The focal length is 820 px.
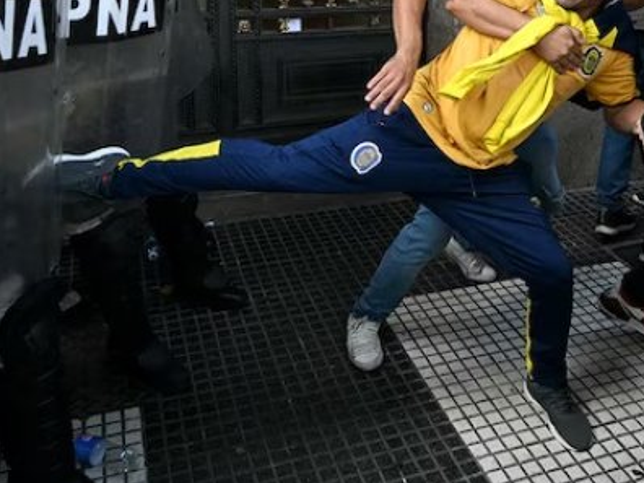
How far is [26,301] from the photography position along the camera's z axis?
2.01 metres

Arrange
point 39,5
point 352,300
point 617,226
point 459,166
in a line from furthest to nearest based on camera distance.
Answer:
point 617,226 → point 352,300 → point 459,166 → point 39,5

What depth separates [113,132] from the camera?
2.47 metres

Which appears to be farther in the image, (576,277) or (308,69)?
(308,69)

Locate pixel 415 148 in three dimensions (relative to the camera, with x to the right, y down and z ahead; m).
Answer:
(0.29, -0.30, 2.59)

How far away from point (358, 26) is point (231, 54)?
79 cm

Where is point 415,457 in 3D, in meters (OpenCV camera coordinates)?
(0.29, 0.66, 2.67)

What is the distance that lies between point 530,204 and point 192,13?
141cm

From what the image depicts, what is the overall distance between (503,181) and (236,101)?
2.22 metres

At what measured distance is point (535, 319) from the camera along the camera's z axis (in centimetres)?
277

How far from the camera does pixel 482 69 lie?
235 cm

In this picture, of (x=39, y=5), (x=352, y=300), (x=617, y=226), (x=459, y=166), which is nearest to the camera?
(x=39, y=5)

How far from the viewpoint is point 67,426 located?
2.23 metres

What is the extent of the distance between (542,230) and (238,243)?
1902 mm

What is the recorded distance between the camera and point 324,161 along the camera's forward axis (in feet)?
8.59

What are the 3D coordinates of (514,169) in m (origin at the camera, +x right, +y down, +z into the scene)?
(0.64, -0.24, 2.77)

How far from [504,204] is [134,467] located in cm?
141

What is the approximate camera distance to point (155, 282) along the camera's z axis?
374cm

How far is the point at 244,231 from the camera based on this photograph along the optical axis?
4.33 meters

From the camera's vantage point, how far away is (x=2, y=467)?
258 cm

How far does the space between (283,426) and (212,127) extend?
2207mm

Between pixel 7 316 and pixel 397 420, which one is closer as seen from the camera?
pixel 7 316

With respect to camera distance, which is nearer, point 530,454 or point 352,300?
point 530,454
